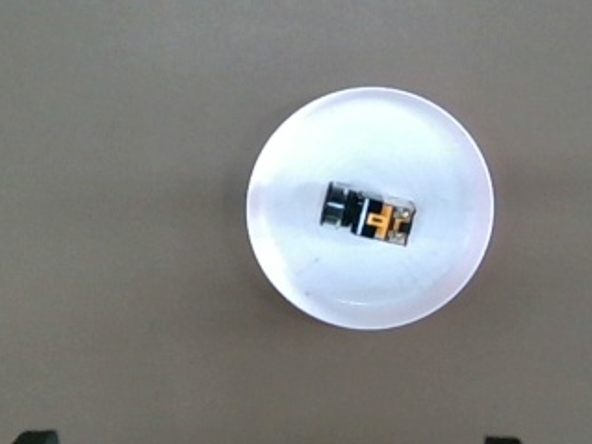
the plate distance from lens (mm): 552
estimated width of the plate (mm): 184
